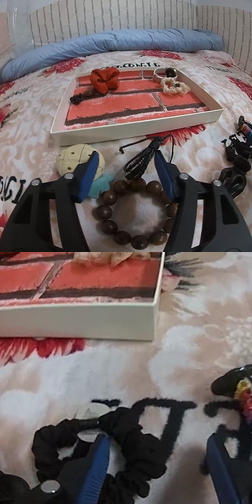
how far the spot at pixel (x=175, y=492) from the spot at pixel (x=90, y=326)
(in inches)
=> 4.9
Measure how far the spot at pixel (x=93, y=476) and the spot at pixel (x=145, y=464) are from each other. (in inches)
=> 1.4
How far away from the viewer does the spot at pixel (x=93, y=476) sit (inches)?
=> 3.4
